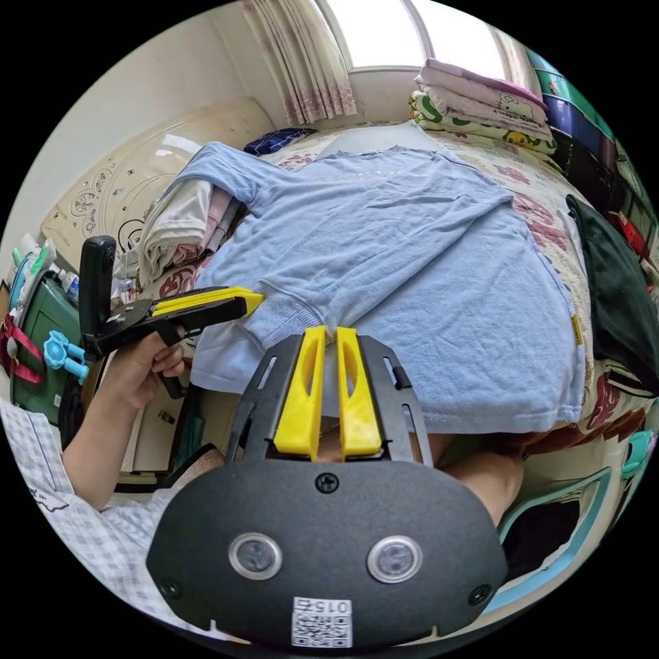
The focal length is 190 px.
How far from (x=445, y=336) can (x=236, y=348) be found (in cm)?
22.9

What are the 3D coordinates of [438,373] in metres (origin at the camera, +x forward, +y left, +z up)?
(0.155, -0.096, -0.035)

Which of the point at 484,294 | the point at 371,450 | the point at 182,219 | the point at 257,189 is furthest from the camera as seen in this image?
the point at 257,189

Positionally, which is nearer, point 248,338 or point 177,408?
point 248,338

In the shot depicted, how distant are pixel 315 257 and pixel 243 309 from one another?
11.7cm

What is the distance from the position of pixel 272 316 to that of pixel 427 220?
0.258 meters

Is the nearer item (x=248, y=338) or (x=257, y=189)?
(x=248, y=338)

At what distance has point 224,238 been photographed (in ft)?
1.317

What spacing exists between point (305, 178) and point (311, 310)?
44.8 centimetres

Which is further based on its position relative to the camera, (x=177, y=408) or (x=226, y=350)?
(x=177, y=408)

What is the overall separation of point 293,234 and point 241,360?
0.221 metres

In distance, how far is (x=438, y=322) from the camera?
0.175 meters

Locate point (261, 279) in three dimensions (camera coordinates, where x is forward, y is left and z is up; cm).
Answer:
(24.1, 9.1, 7.2)

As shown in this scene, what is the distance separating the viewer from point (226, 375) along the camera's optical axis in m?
0.206

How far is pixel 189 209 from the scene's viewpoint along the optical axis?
0.289 meters

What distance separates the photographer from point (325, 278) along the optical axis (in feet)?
0.728

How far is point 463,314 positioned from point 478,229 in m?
0.167

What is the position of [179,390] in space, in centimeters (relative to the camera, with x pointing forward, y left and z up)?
(19.5, 19.1, -7.1)

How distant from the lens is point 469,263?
0.644 feet

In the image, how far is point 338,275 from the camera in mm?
220

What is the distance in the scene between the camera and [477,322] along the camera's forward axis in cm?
16.4

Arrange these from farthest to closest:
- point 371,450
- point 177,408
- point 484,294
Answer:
point 177,408 → point 484,294 → point 371,450

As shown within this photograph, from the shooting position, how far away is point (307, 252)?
257 millimetres
